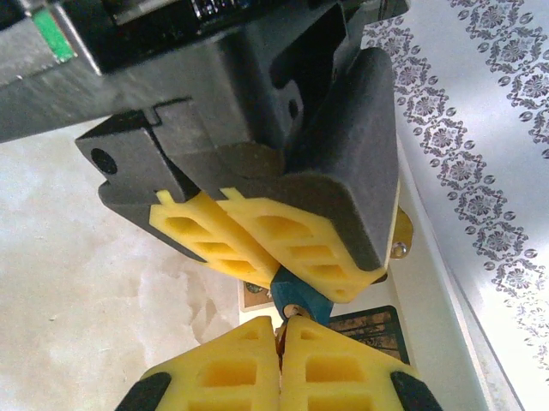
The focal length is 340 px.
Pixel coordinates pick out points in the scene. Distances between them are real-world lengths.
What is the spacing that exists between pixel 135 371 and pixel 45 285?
56 mm

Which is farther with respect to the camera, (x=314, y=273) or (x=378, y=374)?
(x=314, y=273)

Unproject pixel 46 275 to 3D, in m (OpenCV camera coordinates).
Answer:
(-0.101, 0.029, 0.148)

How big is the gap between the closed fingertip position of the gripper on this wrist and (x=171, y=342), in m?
0.10

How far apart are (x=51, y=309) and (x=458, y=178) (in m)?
0.55

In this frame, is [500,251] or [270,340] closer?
[270,340]

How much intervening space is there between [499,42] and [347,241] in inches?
22.52

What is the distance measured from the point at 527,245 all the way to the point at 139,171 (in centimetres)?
57.5

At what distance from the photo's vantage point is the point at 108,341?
0.505 feet

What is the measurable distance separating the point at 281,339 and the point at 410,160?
552mm

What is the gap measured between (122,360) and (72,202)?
81 millimetres

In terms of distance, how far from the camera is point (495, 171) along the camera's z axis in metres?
0.50

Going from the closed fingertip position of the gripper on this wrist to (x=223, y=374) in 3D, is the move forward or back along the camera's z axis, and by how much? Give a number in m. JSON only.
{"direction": "back", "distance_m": 0.021}

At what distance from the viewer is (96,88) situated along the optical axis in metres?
0.04

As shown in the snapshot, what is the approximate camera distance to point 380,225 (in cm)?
6.9

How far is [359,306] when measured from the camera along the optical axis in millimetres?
123

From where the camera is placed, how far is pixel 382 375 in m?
0.06

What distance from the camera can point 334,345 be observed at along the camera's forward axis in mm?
74

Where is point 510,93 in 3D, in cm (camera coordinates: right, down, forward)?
(33.7, -16.5, 47.6)

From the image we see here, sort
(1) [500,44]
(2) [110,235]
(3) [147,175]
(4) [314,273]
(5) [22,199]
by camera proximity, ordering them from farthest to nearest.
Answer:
(1) [500,44] → (2) [110,235] → (5) [22,199] → (4) [314,273] → (3) [147,175]

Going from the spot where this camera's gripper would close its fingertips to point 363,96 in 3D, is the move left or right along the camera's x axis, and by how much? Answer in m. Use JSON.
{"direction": "right", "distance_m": 0.017}

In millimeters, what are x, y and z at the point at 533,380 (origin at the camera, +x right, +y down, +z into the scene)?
(380, 252, 491)

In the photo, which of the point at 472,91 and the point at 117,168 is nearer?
the point at 117,168

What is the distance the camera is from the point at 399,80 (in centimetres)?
56.7

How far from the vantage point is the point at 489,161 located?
500 millimetres

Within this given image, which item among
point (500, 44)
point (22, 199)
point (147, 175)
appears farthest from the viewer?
point (500, 44)

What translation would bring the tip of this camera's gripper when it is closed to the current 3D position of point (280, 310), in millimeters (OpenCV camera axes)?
(1, -7, 1)
